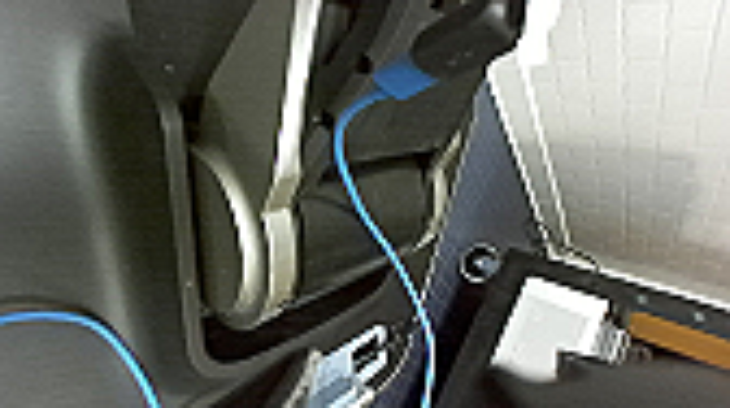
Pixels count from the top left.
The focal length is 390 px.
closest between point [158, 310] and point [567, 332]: Point [158, 310].
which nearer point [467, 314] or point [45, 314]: Point [45, 314].
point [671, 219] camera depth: 142.0 cm.
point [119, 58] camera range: 20.6 cm.
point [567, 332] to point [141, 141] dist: 114.2 cm.
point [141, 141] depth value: 20.7 cm.
